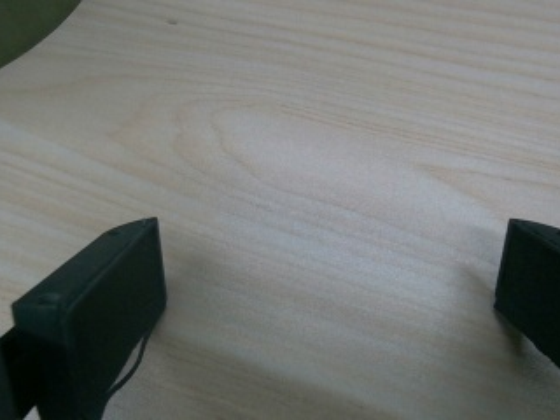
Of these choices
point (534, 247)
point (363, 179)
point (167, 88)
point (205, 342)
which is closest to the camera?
point (534, 247)

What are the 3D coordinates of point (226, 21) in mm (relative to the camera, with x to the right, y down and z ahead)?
(-23, -82, 167)

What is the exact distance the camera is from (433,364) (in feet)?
0.315

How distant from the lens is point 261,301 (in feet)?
0.350

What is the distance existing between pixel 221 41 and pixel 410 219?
10.8 centimetres

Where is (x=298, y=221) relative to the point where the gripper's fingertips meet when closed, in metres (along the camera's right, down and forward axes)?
(-0.008, -0.003, 0.006)

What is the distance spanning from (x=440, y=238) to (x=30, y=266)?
0.123 metres

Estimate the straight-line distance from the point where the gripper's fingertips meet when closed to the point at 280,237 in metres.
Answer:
0.014

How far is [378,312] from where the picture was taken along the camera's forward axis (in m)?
0.103

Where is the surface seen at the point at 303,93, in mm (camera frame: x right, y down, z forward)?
(9, -44, 143)

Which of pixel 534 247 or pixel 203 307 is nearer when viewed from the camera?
pixel 534 247

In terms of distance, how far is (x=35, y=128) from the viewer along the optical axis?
14.1 centimetres

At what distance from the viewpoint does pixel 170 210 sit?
0.400 feet

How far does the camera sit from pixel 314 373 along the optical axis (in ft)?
0.319

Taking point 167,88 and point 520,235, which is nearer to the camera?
point 520,235

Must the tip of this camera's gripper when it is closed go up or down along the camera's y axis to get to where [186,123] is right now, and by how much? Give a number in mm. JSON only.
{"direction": "up", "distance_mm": 38}

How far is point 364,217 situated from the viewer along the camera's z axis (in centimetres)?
11.7

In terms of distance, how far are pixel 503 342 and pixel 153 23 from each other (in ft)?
0.586

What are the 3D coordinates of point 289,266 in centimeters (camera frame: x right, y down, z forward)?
(0.3, 1.7, 11.1)

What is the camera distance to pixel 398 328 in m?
0.101

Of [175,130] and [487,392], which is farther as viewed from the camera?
[175,130]

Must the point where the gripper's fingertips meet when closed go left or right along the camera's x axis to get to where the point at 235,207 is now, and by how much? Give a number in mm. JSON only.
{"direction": "left", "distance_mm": 28}

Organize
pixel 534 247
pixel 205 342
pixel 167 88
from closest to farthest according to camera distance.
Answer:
pixel 534 247 < pixel 205 342 < pixel 167 88

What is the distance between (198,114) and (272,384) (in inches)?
3.73

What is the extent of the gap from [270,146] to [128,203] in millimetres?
50

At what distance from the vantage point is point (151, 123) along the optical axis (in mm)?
139

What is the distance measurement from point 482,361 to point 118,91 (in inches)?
5.96
